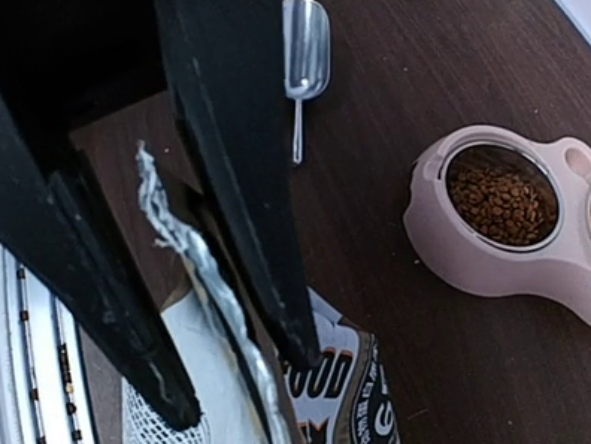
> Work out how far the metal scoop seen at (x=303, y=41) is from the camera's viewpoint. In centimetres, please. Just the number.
46.7
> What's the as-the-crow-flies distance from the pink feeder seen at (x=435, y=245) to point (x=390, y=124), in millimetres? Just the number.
146
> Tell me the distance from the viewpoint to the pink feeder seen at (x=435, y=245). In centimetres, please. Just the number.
41.6
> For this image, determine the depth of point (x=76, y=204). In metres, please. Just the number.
0.071
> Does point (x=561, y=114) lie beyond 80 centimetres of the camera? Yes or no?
No.
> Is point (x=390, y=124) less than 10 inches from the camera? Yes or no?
No.
